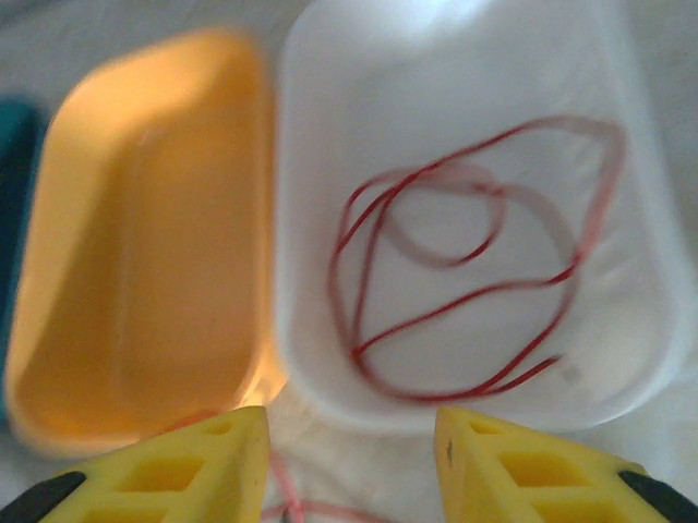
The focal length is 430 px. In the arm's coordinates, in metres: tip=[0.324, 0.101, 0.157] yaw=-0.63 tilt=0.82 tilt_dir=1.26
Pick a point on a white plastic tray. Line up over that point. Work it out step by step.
White plastic tray: pixel (394, 84)
Spot straight below the gripper: (418, 419)
Gap right in the image ≈ -0.014 m
Gap up in the image ≈ 0.209 m
Image right, in the arm's axes = (cos(yaw), sin(yaw)) = (cos(-0.63), sin(-0.63)) = (0.808, -0.589)
Image up, in the arm's axes = (-sin(yaw), cos(yaw)) = (0.589, 0.808)
Move = gap right · image right + gap up · image up = -0.014 · (0.808, -0.589) + 0.209 · (0.589, 0.808) = (0.112, 0.177) m
Goal = tip + move = (0.324, 0.101) + (0.112, 0.177) = (0.436, 0.278) m
Length of the move = √(0.112² + 0.177²) = 0.209 m
Lined up to begin with (within 0.02 m)? 0.209 ≥ 0.02, so no
